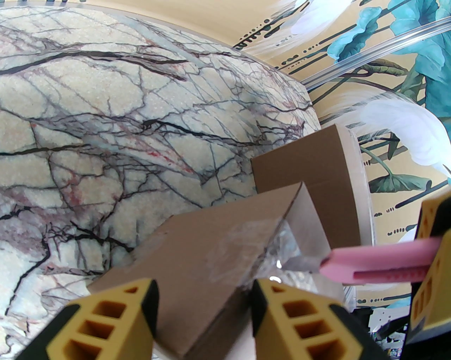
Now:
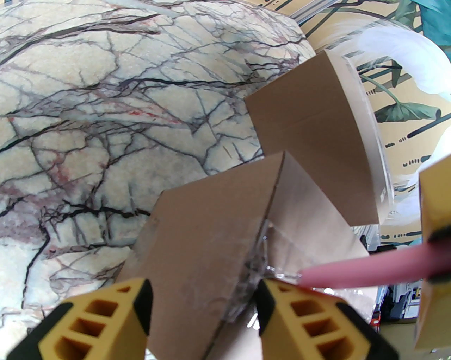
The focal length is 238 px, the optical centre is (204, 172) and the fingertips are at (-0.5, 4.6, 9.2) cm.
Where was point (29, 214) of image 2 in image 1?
[34, 226]
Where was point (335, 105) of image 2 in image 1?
[336, 175]
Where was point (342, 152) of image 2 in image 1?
[337, 218]
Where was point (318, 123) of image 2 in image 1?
[318, 190]
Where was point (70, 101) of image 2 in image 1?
[95, 126]
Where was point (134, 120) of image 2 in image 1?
[151, 161]
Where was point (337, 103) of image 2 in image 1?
[337, 173]
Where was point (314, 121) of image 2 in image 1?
[315, 187]
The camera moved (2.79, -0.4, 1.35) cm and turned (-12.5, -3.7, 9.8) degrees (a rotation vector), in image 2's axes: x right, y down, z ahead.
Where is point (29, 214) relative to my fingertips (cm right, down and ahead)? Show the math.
Same point in image 1: (34, 226)
Lens distortion: too large to triangulate
Depth ≈ 17.0 cm
Right of the camera ≈ -16.4 cm
Down from the camera ≈ 3.9 cm
Offset = (right, down, depth) - fingertips = (-16.4, 3.9, 17.0) - (-0.5, 4.6, 9.2) = (-15.9, -0.7, 7.8) cm
If I closed now, would that point be between the fingertips? no
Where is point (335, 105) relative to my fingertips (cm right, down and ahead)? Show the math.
Same point in image 1: (336, 175)
Lens distortion: too large to triangulate
Depth ≈ 24.1 cm
Right of the camera ≈ 15.7 cm
Down from the camera ≈ -8.0 cm
Offset = (right, down, depth) - fingertips = (15.7, -8.0, 24.1) - (-0.5, 4.6, 9.2) = (16.2, -12.6, 14.9) cm
If I closed now, would that point be between the fingertips? no
